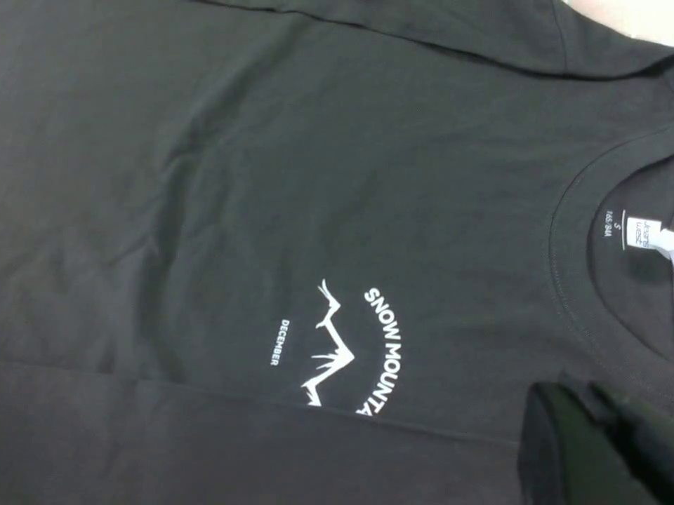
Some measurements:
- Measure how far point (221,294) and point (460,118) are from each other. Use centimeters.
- 18.6 centimeters.
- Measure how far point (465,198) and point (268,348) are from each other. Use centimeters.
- 14.6 centimeters.
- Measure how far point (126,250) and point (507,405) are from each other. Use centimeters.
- 24.3 centimeters.
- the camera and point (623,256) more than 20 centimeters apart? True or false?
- True.
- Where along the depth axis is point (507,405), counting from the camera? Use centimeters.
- 32.9 centimeters.
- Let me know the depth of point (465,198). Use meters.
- 0.382 meters.
